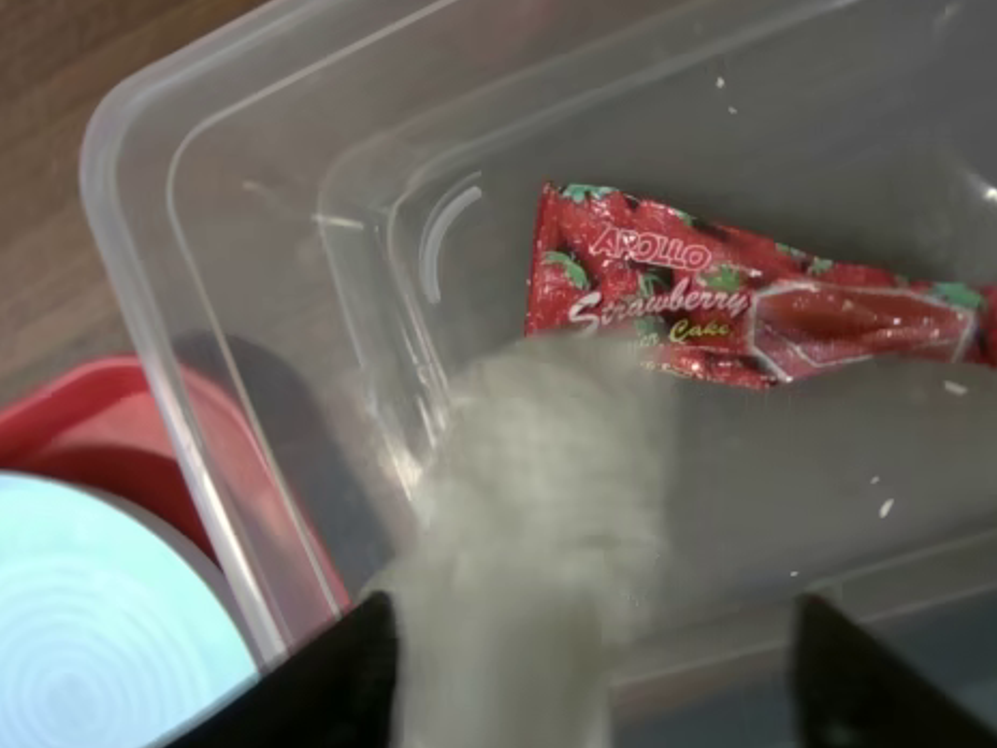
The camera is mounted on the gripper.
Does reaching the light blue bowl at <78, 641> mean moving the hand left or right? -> left
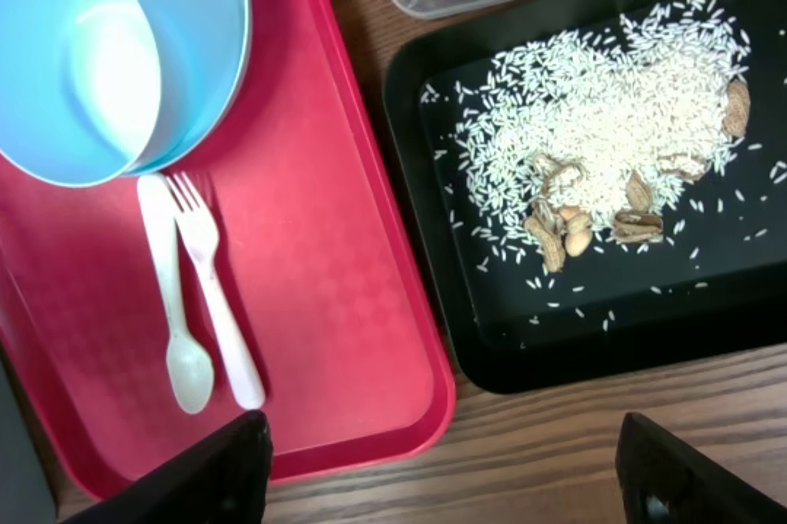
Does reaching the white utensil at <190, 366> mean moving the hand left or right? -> left
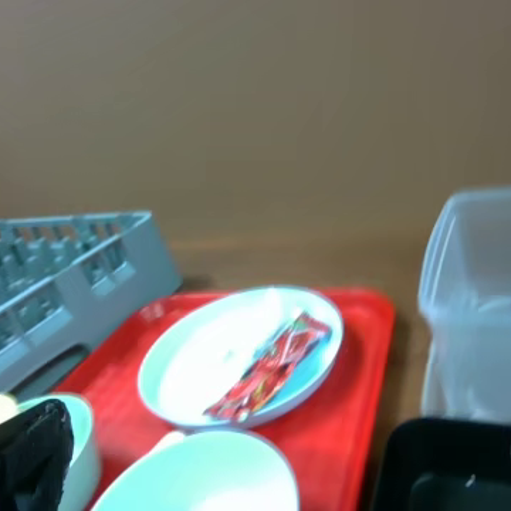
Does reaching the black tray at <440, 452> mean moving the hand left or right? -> right
